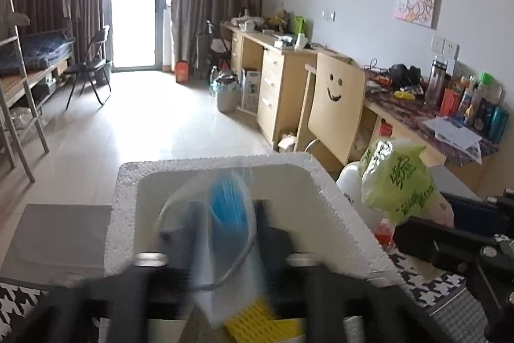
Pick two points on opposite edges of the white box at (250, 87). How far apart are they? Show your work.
Real size: about 36.2 cm
Edges: (249, 110), (252, 70)
Apparent size = sqrt((252 - 249)^2 + (110 - 70)^2) = 40 px
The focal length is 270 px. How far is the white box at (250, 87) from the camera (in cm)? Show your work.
Distance from the camera = focal length * real size / apparent size = 270 * 36.2 / 40 = 244.3 cm
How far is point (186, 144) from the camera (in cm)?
194.5
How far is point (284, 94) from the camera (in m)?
1.707
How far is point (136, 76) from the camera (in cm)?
322.1
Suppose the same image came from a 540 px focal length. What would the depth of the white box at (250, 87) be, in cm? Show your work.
Distance from the camera = focal length * real size / apparent size = 540 * 36.2 / 40 = 488.7 cm
